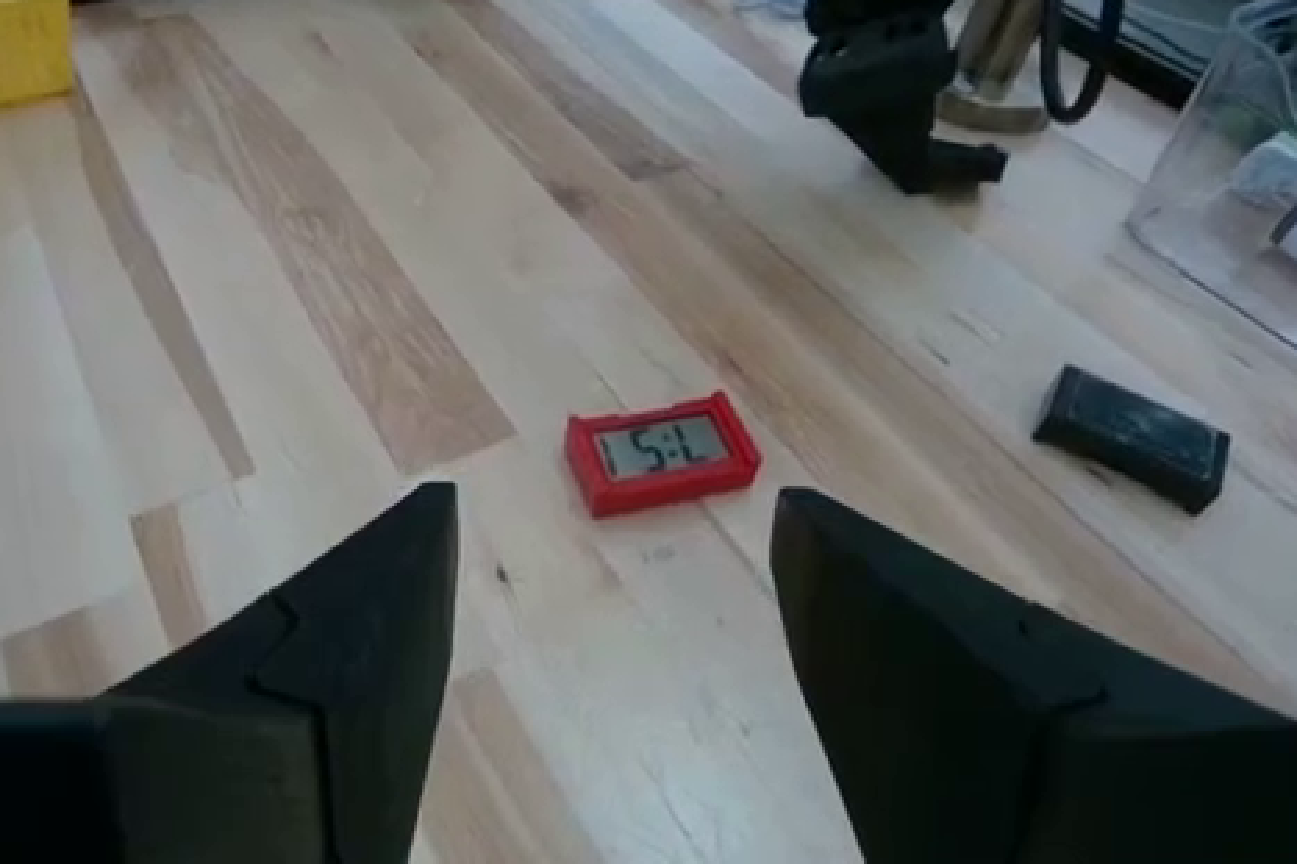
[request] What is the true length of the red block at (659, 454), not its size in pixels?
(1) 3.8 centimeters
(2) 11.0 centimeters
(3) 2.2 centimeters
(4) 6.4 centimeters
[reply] (4) 6.4 centimeters
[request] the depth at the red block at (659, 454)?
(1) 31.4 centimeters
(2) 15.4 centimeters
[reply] (1) 31.4 centimeters
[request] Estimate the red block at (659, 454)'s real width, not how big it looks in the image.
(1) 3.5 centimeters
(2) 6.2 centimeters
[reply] (1) 3.5 centimeters
